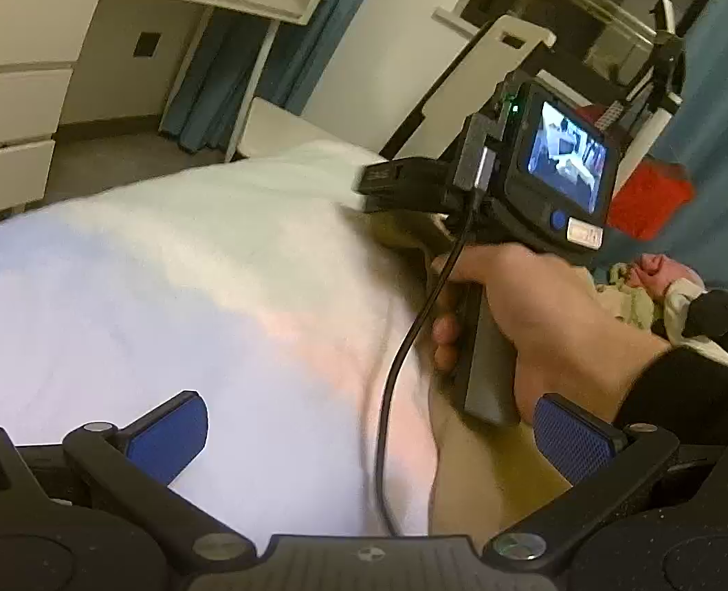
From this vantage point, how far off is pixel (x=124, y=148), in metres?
1.523 metres

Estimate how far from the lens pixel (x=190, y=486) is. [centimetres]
17.7 centimetres

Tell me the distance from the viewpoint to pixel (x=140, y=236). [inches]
10.3 inches

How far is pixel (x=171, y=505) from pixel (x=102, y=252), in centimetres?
20.4 centimetres

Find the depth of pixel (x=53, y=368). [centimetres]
17.7 centimetres

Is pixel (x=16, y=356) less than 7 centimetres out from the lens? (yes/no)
no

